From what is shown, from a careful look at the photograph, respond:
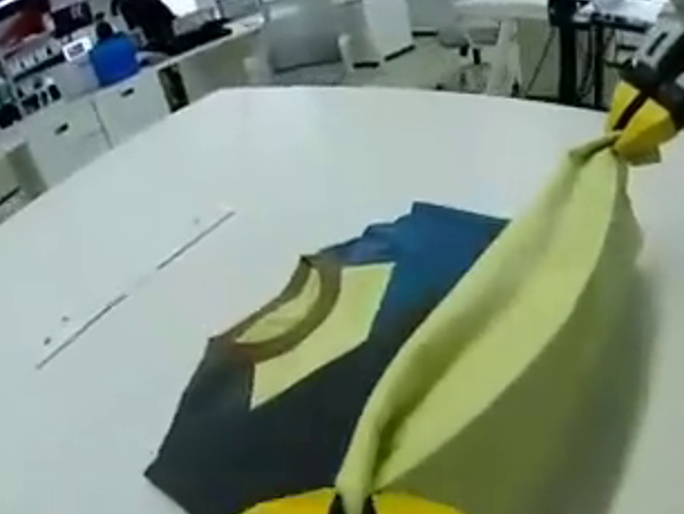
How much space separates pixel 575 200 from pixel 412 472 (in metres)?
0.173

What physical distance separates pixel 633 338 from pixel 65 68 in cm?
304.0

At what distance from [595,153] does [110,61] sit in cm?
264.2

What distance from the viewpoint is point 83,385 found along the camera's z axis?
372 millimetres

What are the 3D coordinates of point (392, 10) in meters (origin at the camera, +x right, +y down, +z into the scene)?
(0.479, -2.427, 4.153)

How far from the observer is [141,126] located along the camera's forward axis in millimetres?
2286

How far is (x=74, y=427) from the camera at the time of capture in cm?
33.1

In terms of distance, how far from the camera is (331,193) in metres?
0.558

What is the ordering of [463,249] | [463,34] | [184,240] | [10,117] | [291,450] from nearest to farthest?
[291,450] → [463,249] → [184,240] → [463,34] → [10,117]

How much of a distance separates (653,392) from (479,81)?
124.00 inches

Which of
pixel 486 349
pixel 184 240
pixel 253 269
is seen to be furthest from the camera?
pixel 184 240

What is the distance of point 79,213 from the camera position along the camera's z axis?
712mm

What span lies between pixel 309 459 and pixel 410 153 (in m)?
0.442

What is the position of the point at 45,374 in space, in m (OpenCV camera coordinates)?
(-0.297, 0.111, 0.393)

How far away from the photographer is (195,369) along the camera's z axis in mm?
362

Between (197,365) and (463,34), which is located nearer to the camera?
(197,365)

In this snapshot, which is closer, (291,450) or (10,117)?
(291,450)

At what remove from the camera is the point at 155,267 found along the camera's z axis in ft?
1.661

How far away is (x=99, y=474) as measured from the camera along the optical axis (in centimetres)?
29.0

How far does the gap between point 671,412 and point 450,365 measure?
20.6 cm

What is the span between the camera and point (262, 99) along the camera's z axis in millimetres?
981

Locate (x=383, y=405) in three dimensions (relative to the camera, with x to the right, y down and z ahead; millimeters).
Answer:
(12, 44, 135)

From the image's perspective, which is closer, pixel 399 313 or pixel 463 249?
pixel 399 313
